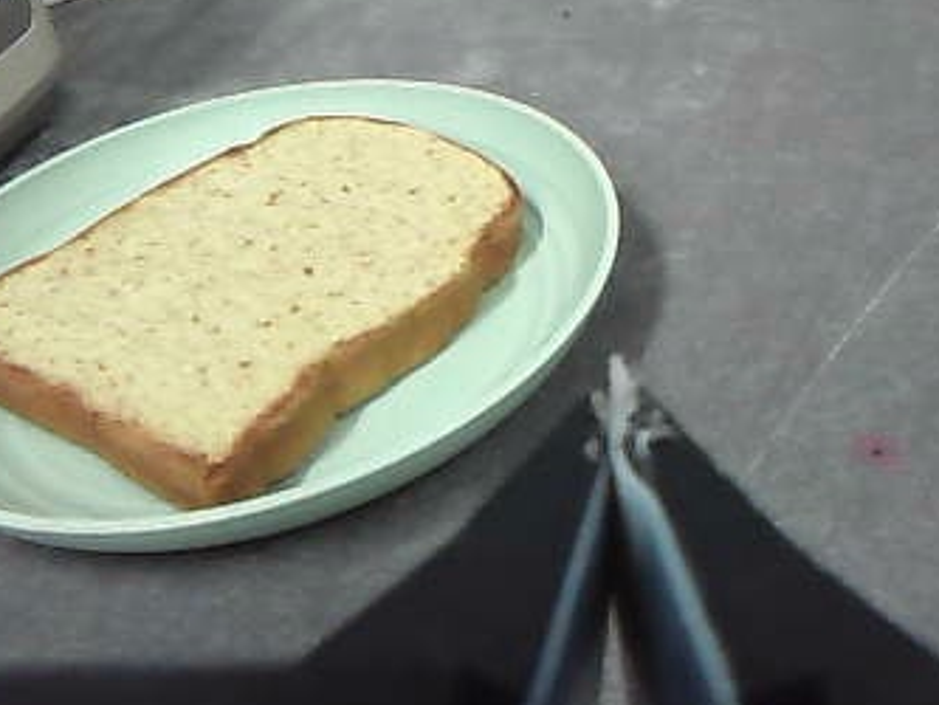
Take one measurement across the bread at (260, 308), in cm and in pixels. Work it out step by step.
Real size ≈ 13.8 cm
Edges: (48, 428), (503, 173)
Apparent size = √((503 - 48)² + (428 - 173)²) = 522 px
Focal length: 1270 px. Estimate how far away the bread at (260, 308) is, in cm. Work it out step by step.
Distance from the camera = focal length · real size / apparent size = 1270 · 13.8 / 522 = 33.6 cm
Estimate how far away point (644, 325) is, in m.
0.347
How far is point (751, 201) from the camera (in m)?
0.395
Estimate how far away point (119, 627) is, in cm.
27.4
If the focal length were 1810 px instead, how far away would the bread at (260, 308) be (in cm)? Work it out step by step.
Distance from the camera = focal length · real size / apparent size = 1810 · 13.8 / 522 = 47.9 cm
